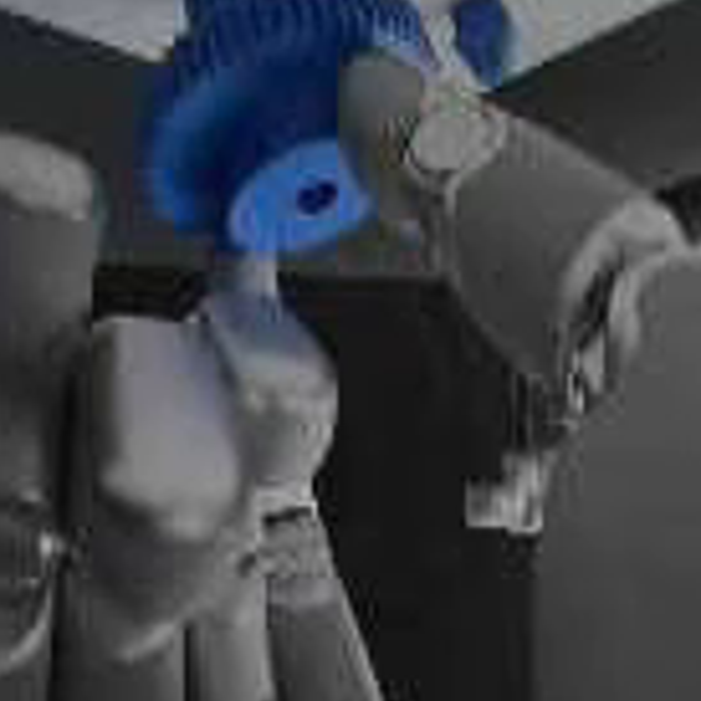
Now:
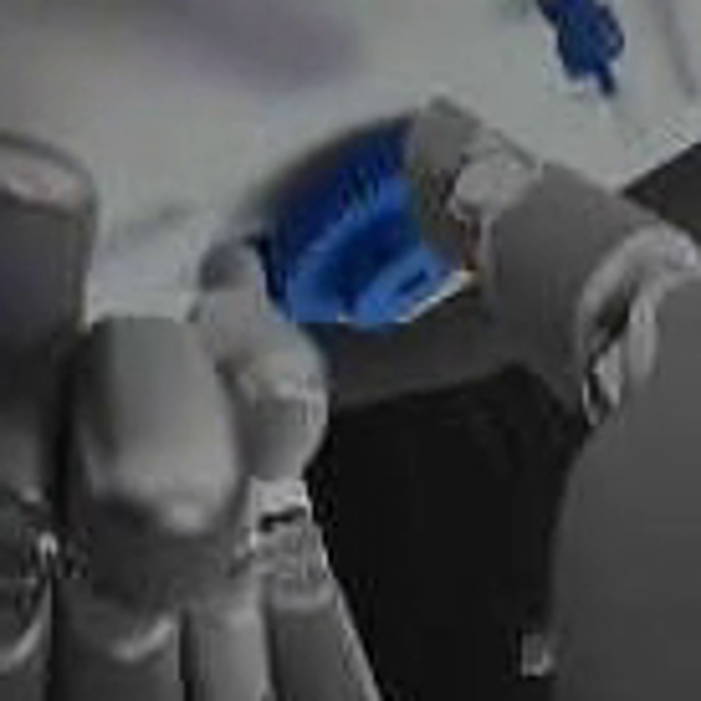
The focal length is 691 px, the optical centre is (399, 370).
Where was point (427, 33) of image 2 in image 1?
out of view
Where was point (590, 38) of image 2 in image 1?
out of view
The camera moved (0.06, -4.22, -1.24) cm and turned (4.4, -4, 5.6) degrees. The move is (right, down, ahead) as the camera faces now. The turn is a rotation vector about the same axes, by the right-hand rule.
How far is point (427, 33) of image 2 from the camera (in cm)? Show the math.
Match in image 1: out of view, so can't triangulate
Depth by eye ≈ 12.8 cm
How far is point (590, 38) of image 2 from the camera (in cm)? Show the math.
Match in image 1: out of view, so can't triangulate
Depth by eye ≈ 12.5 cm
